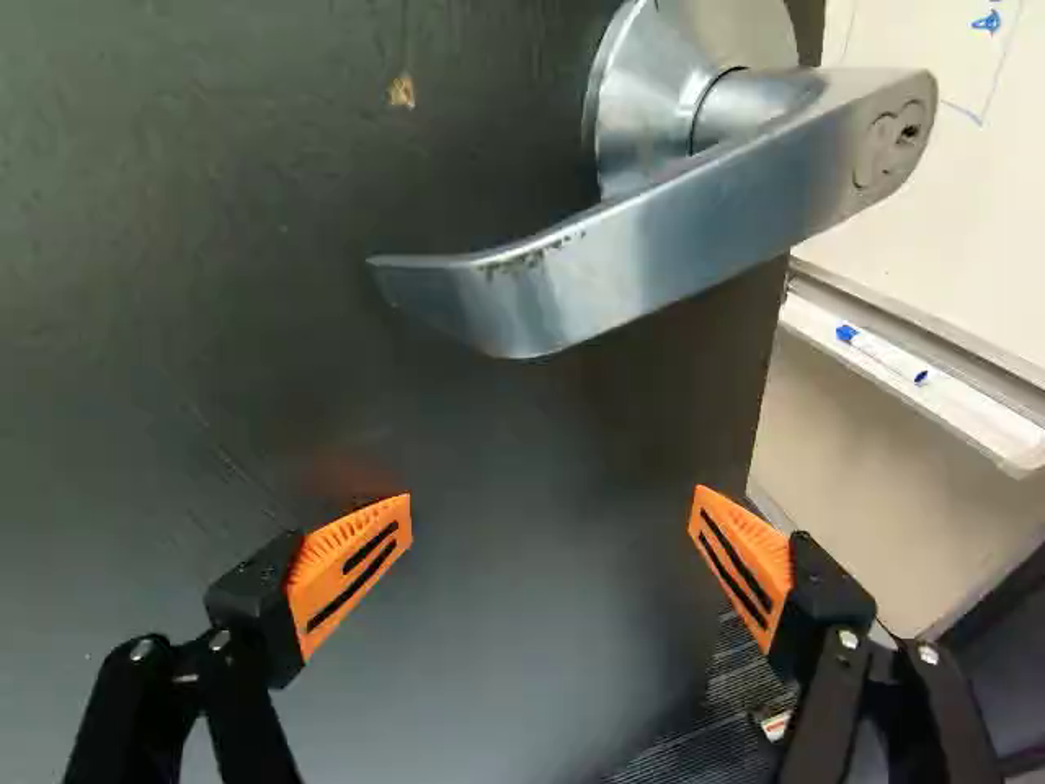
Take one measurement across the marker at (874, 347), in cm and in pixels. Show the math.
Physical size: about 12.2 cm
Edge pixels: (837, 327), (927, 377)
Apparent size = sqrt((927 - 837)^2 + (377 - 327)^2) = 103 px
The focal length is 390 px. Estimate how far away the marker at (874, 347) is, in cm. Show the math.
Depth = focal length * physical size / apparent size = 390 * 12.2 / 103 = 46.2 cm
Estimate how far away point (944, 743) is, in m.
0.077
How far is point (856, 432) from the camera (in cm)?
73.8
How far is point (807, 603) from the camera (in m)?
0.110
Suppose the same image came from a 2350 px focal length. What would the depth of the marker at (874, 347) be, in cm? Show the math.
Depth = focal length * physical size / apparent size = 2350 * 12.2 / 103 = 278.3 cm
